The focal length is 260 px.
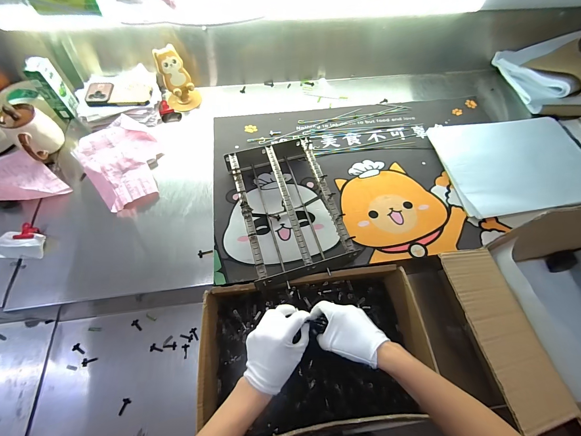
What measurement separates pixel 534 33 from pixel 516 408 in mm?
990

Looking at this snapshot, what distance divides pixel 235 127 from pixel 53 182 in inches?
17.86

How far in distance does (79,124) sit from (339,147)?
0.737 metres

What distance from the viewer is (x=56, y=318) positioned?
1.973ft

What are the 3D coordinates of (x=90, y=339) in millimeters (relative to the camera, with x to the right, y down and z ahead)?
(-457, 277, 589)

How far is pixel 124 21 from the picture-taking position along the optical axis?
0.597m

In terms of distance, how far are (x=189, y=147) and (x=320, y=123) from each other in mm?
362

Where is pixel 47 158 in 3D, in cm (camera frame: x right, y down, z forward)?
(-60.1, -14.7, 63.7)

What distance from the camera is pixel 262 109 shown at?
30.07 inches

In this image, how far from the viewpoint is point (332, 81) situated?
2.599 ft

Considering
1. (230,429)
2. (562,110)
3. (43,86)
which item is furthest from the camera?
(562,110)

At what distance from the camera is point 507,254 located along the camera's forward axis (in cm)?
46.2

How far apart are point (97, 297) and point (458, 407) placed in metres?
0.743

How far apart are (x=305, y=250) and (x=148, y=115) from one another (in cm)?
57.1

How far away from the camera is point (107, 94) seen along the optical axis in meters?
0.680

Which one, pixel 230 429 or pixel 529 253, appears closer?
pixel 230 429

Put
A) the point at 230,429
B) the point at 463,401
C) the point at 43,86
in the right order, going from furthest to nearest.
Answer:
the point at 43,86 > the point at 230,429 > the point at 463,401

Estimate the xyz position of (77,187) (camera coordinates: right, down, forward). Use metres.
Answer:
(-0.663, -0.095, 0.800)

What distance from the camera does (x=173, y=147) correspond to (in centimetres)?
69.0

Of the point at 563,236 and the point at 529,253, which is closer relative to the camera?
the point at 563,236

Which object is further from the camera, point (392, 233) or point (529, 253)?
point (529, 253)

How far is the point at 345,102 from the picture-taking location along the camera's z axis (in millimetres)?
756

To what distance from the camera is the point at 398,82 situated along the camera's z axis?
810 millimetres
